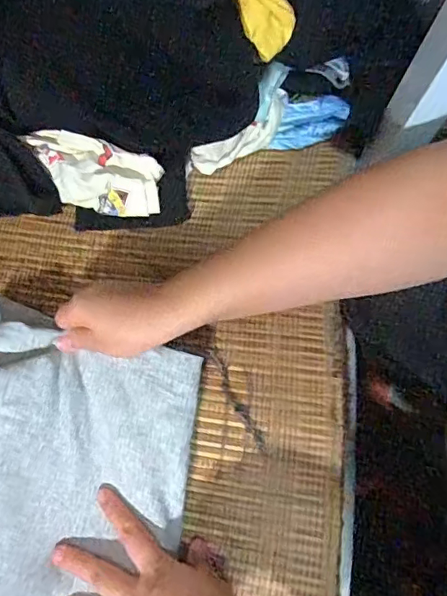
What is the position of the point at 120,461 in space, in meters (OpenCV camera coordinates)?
(-0.084, 0.126, 0.413)

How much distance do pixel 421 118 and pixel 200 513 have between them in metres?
0.341

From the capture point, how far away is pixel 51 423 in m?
0.410

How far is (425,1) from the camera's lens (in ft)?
1.734

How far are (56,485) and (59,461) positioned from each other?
0.057 feet

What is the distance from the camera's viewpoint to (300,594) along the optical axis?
412mm

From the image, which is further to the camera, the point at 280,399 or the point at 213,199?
the point at 213,199

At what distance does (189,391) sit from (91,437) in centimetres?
8.8

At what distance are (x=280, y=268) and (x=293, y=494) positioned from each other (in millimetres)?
184

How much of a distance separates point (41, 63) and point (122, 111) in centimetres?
8.5

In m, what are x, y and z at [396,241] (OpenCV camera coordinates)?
(0.106, -0.039, 0.342)

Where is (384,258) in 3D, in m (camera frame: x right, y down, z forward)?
(0.101, -0.028, 0.349)

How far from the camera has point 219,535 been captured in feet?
1.391

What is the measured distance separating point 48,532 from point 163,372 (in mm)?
148

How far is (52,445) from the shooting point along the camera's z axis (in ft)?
1.339

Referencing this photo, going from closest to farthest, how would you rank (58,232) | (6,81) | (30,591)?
(30,591), (6,81), (58,232)

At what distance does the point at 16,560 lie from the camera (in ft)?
1.273

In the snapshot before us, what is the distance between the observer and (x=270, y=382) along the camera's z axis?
45.3cm

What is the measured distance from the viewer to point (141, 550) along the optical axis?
0.381 meters

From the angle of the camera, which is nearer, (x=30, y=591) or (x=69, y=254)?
(x=30, y=591)

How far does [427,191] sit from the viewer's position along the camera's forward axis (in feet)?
1.055

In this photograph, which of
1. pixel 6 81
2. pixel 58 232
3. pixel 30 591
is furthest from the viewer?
pixel 58 232

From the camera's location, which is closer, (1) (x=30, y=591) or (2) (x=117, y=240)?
(1) (x=30, y=591)
